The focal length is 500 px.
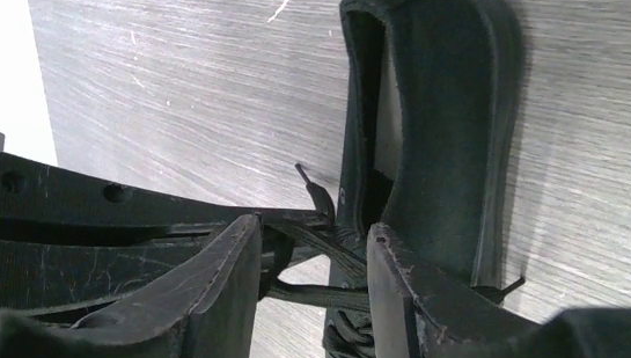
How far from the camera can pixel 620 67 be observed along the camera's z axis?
0.181 m

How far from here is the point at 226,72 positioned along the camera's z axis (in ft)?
1.141

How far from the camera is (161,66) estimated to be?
404mm

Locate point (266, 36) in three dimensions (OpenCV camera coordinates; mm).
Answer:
(-30, -88, 309)

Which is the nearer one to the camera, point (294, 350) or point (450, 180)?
point (450, 180)

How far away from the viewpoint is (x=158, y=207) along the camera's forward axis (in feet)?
0.600

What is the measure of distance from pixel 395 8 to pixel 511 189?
0.353 ft

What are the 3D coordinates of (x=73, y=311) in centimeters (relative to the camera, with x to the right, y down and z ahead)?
(-7.7, 4.2, 16.0)

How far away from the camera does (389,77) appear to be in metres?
0.190

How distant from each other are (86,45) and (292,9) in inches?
11.66

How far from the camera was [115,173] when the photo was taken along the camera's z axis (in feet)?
1.746

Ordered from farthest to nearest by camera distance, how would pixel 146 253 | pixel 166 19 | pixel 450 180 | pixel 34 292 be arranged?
1. pixel 166 19
2. pixel 450 180
3. pixel 146 253
4. pixel 34 292

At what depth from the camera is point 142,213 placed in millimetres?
179

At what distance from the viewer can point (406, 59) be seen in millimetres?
170

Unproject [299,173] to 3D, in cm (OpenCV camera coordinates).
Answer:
(-1.0, -0.4, 32.5)

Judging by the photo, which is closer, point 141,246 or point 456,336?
point 456,336

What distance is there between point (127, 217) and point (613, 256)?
191 millimetres

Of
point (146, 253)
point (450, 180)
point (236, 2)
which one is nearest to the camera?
point (146, 253)

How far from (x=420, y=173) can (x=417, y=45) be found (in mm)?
50

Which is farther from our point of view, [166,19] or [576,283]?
[166,19]

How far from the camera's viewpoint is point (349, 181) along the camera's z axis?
0.750 ft

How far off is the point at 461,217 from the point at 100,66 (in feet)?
1.325
